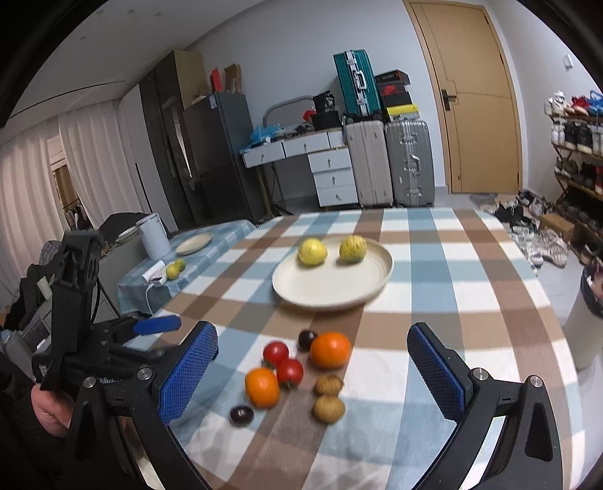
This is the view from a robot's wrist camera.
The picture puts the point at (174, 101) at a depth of 186 cm.
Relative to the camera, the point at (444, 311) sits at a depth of 27 cm.
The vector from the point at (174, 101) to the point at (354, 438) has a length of 311 cm.
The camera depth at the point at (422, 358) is 9 cm.
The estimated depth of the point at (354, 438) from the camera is 16 cm.
